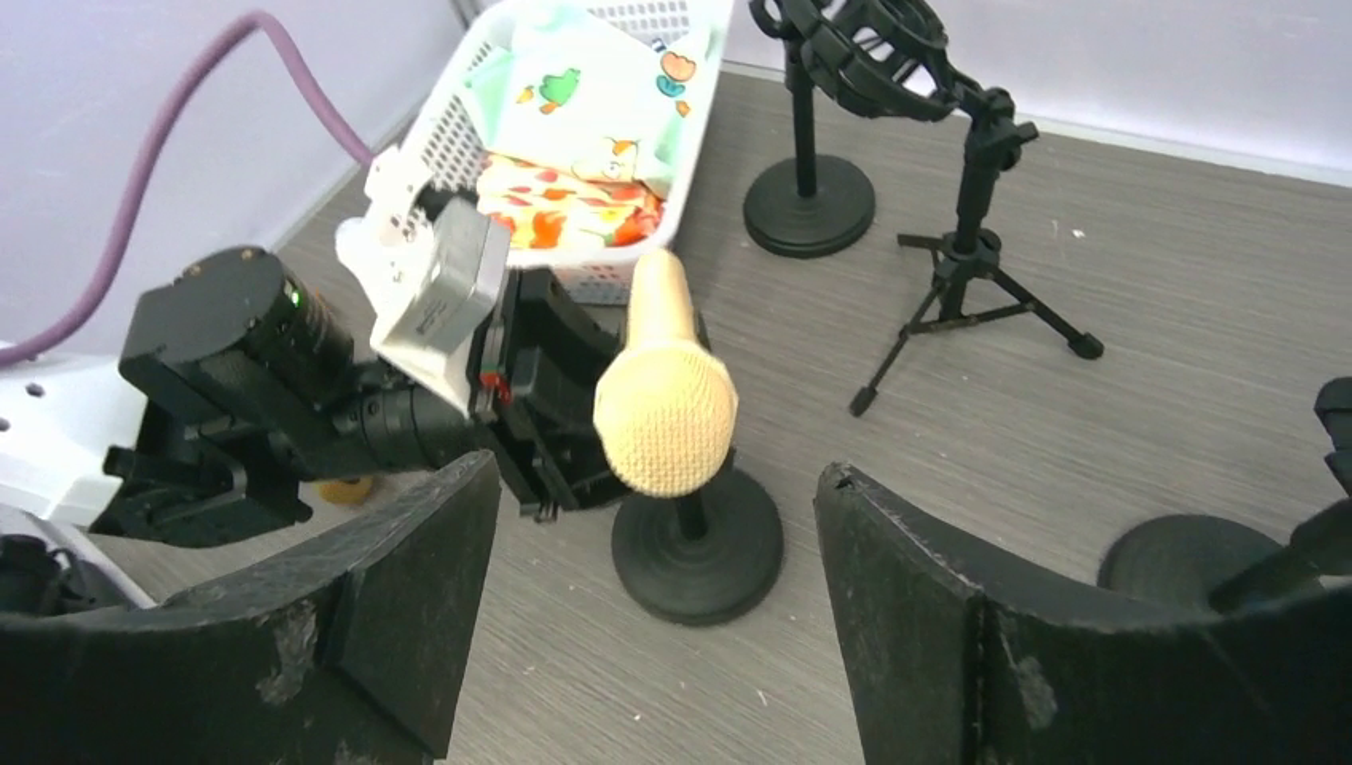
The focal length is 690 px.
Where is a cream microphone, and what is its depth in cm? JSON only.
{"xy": [664, 413], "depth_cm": 21.5}
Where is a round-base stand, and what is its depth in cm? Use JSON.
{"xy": [697, 580], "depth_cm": 43.6}
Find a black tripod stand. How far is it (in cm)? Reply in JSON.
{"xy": [965, 251], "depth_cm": 43.2}
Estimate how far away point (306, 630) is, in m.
0.073
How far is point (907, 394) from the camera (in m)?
0.492
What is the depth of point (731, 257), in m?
0.594
